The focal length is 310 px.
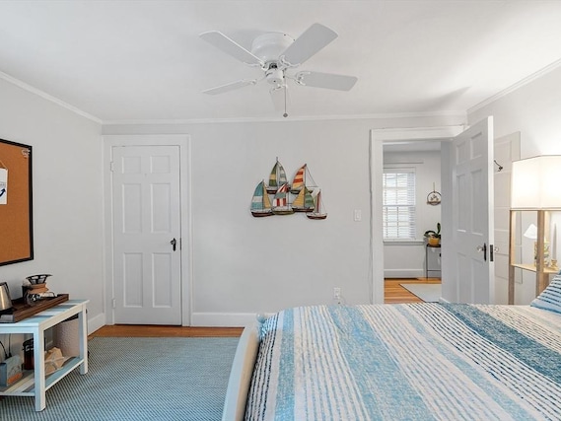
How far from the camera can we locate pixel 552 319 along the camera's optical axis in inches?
56.9

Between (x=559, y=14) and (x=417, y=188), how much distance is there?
4161mm

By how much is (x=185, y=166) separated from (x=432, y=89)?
99.1 inches

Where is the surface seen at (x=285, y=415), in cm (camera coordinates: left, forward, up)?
(-1, 82, -55)

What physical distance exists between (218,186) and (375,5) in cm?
233

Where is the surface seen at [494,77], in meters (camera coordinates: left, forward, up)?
(-1.64, 2.34, 1.02)

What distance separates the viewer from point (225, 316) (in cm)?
339

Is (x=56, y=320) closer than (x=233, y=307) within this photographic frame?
Yes

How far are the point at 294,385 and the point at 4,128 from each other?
106 inches

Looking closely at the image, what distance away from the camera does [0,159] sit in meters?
2.20

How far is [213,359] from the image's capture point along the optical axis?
264cm

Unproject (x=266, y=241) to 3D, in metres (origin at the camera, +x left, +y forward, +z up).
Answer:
(0.15, 3.37, -0.34)

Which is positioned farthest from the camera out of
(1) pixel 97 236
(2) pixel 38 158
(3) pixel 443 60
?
(1) pixel 97 236

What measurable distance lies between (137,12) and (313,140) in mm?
2088

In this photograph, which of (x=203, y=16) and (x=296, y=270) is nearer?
(x=203, y=16)

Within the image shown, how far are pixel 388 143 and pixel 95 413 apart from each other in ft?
11.2

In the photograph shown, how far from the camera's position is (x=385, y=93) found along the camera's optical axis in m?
2.65

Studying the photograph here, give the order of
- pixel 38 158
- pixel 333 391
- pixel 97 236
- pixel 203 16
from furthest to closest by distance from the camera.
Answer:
pixel 97 236
pixel 38 158
pixel 203 16
pixel 333 391

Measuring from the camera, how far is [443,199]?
365 cm

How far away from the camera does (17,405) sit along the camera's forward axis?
205 cm

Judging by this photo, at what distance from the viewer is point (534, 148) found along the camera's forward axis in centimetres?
230

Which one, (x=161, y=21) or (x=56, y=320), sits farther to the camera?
(x=56, y=320)

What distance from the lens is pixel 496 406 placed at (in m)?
0.83
